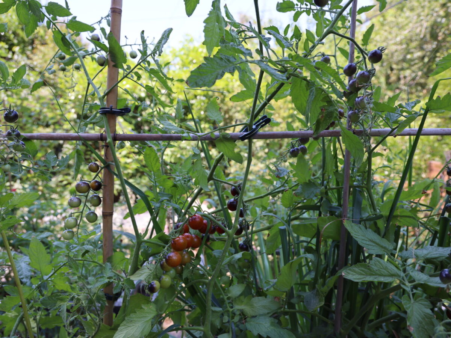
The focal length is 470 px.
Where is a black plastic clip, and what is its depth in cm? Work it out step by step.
Pixel: (114, 110)
Opposite edges: (99, 110), (130, 111)
Apparent span = √((130 − 99)² + (111 − 110)²) = 31 px
Real span ≈ 6.1 cm
Distance from the camera = focal length × real span / apparent span = 470 × 6.1 / 31 = 92.5 cm
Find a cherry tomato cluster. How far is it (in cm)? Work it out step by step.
Pixel: (77, 201)
Opposite edges: (67, 239), (98, 165)
Apparent span = √((98 − 67)² + (239 − 165)²) = 80 px
Real span ≈ 15.5 cm
Distance from the camera = focal length × real span / apparent span = 470 × 15.5 / 80 = 91.1 cm
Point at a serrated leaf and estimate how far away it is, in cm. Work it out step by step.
Pixel: (373, 272)
Opposite edges: (342, 272), (400, 271)
Apparent span = √((400 − 342)² + (272 − 271)²) = 58 px
Real span ≈ 9.1 cm
Distance from the camera = focal length × real span / apparent span = 470 × 9.1 / 58 = 73.7 cm
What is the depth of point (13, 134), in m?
0.925
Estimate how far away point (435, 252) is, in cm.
77.5
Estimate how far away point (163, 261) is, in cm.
82.7
